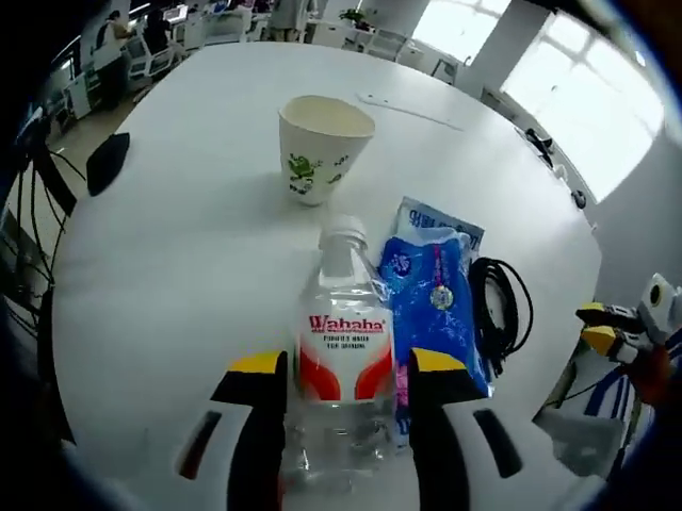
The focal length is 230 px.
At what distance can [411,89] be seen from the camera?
498mm

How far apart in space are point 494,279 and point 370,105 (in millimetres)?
349

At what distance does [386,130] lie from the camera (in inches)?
12.15

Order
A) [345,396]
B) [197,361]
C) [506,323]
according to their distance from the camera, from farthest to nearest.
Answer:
[506,323] > [197,361] > [345,396]

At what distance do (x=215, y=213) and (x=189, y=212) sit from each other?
0.027 meters

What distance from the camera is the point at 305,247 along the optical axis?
0.579ft

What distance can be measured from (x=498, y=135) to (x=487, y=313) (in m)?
0.780

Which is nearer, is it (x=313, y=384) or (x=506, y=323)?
(x=313, y=384)

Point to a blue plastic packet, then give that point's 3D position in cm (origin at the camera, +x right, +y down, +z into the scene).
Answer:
[432,303], at (6.3, 3.7, 15.7)

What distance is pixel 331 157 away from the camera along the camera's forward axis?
145mm

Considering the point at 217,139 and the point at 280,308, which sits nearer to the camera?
the point at 280,308

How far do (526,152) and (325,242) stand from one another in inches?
43.90

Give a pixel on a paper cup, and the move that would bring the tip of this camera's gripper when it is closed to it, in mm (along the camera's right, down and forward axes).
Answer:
[320, 144], offset (-16, -122, 9)

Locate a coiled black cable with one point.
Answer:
(501, 303)

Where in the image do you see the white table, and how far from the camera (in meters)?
(160, 277), 0.127 meters

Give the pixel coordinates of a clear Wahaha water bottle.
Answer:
(341,362)

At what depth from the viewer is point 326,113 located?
0.157 m

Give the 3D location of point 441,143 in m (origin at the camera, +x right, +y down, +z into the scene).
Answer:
(0.172, -0.205, 0.353)

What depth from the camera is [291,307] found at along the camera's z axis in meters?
0.152

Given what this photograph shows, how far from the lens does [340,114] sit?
158 millimetres

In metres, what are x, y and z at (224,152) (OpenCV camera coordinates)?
(-0.134, -0.110, 0.199)

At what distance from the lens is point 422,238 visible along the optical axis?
17.5 cm
